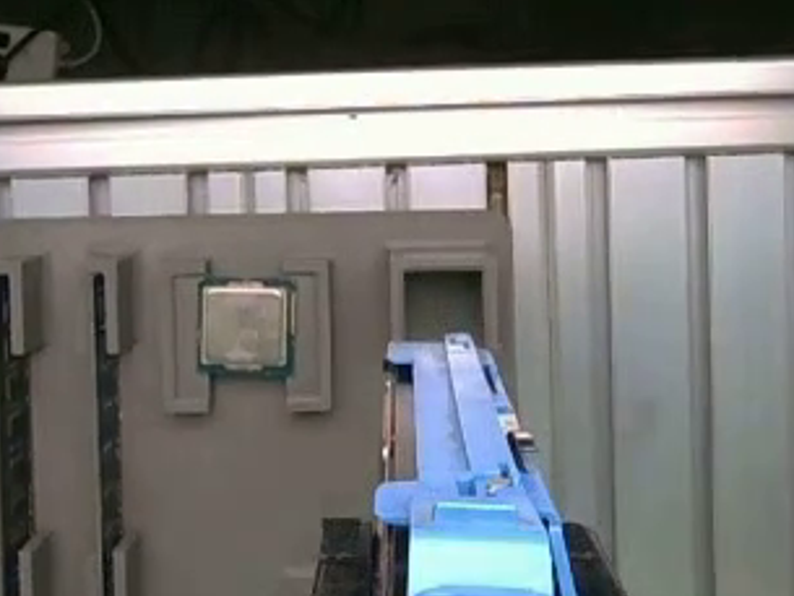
Prompt: Judging by the image, how wide do you think the processor chip is? Report lengths in centimeters. Just the number.
Response: 3.5

Prompt: Let me know the depth of the processor chip. Report lengths in centimeters. Just the number.
Response: 39.3

